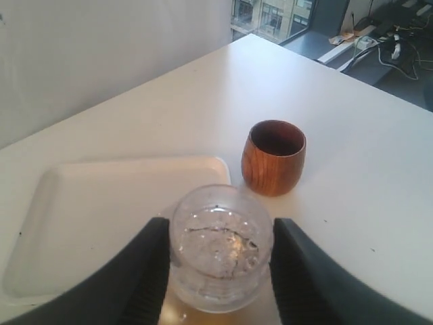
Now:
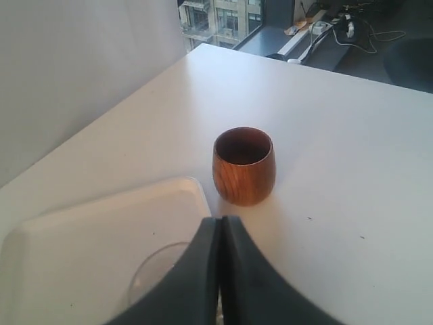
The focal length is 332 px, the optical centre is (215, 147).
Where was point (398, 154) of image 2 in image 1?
[424, 179]
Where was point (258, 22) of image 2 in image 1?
[303, 25]
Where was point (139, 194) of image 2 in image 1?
[168, 163]
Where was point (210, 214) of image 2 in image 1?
[231, 195]
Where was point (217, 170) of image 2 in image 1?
[248, 156]
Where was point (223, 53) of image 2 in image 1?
[270, 47]
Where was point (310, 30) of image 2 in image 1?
[355, 44]
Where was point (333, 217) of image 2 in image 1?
[349, 224]
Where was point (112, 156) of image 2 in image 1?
[148, 123]
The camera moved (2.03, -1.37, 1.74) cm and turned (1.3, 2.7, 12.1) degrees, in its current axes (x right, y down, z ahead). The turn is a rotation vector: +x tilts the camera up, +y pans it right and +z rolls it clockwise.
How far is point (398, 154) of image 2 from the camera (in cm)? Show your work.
In image 1: (424, 179)
Lens distortion: small
With the camera's turn undone = (424, 179) rotated by (-1.3, -2.7, -12.1) degrees = (406, 144)
Shift in y = 144 - 154 = -10 px
Pixels from centre = 144 - 147 = -3 px
Depth = (focal length * move down - pixels from centre * move ahead) / shift = (332 * (-1.37) - (-3) * 1.74) / (-10) = (-454.84 - (-5.22)) / (-10) = -449.62 / (-10) = 45.0 cm
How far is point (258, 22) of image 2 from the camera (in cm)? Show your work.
In image 1: (303, 25)
Lens distortion: small
With the camera's turn undone = (303, 25) rotated by (-1.3, -2.7, -12.1) degrees = (260, 21)
Shift in x = 260 - 258 = 2 px, too small to triangulate
Depth by eye: about 241.0 cm
